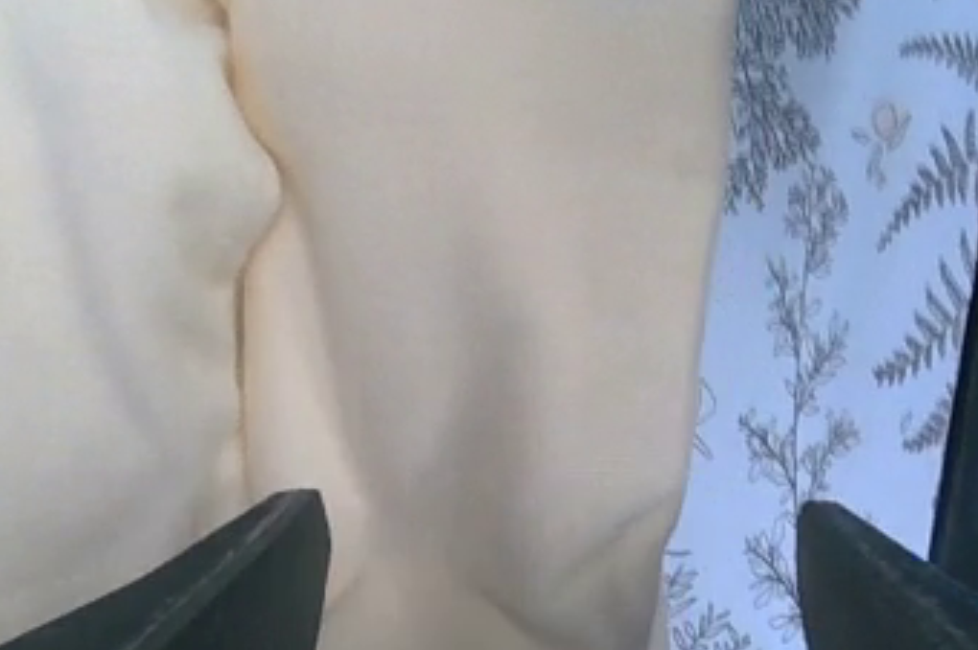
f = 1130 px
Input: Need the left-right offset of the cloth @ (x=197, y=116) wrt the fingertips. In centimeters, please. Tell me briefly.
Output: Just about 4.9 cm left.
Input: Robot self-check: advance 3 cm in gripper direction; still short of the cloth? Reply YES or NO.
Output: YES
